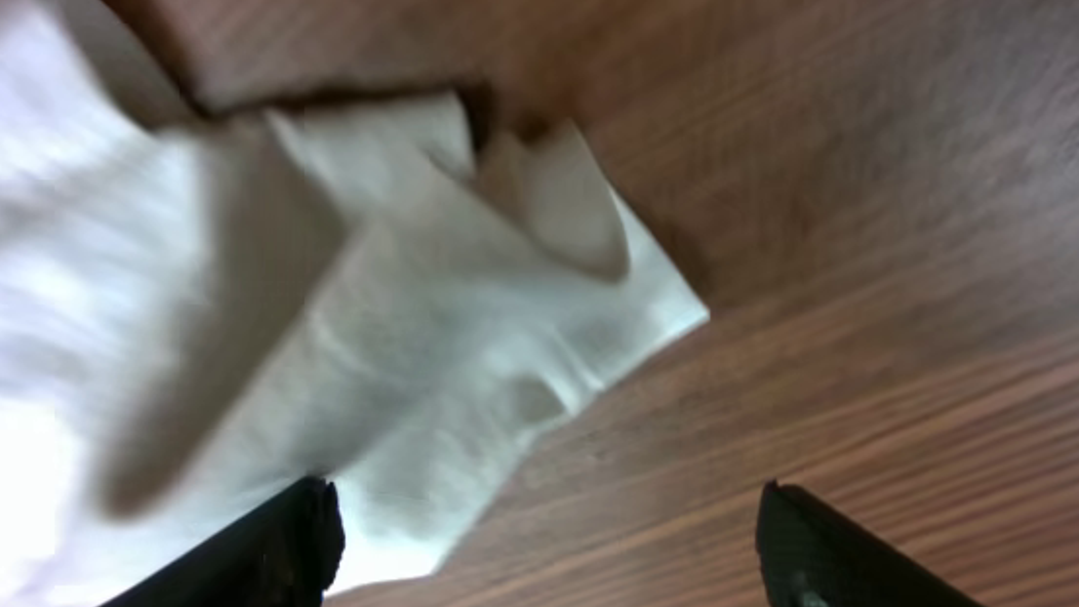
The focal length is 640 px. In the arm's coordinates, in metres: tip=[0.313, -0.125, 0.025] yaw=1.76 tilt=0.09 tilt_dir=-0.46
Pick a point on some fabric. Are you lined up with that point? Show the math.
Fabric: pixel (256, 303)
Where the gripper would land: (559, 367)
Offset right in the image: about -0.060 m
Offset up in the image: about 0.011 m
Image right, in the arm's axes = (cos(yaw), sin(yaw)) = (cos(1.76), sin(1.76)) = (-0.188, 0.982)
Image up, in the arm's axes = (-sin(yaw), cos(yaw)) = (-0.982, -0.188)
Move = offset right * image right + offset up * image up = -0.060 * (-0.188, 0.982) + 0.011 * (-0.982, -0.188) = (0.000, -0.061) m
Target = tip + move = (0.313, -0.125) + (0.000, -0.061) = (0.313, -0.186) m
Length of the move = sqrt(0.000^2 + (-0.061)^2) = 0.061 m
Lined up (within 0.02 m)? 0.061 >= 0.02, so no
